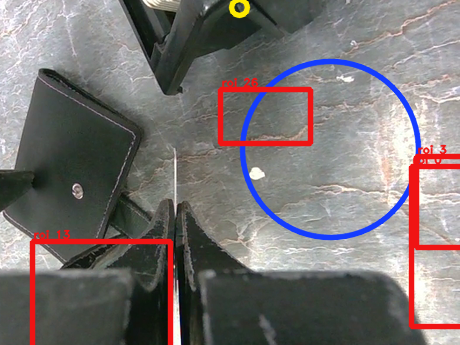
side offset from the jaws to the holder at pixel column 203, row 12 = 0.3 inches right
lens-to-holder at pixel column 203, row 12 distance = 3.1 inches
